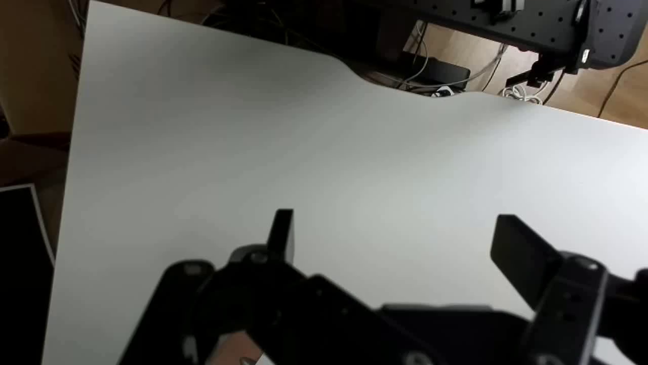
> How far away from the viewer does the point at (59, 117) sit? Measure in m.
In camera coordinates, the point at (59, 117) has a depth of 1.151 m.
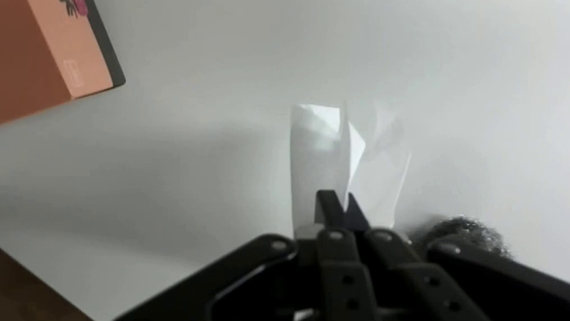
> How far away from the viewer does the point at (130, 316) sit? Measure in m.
In camera coordinates, the point at (130, 316) has a depth of 0.087 m.
